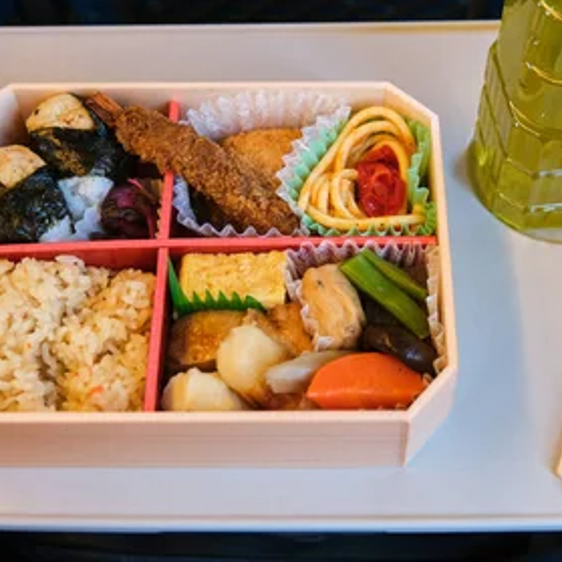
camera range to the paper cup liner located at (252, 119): 59.8 cm.
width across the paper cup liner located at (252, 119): 6.8 cm.
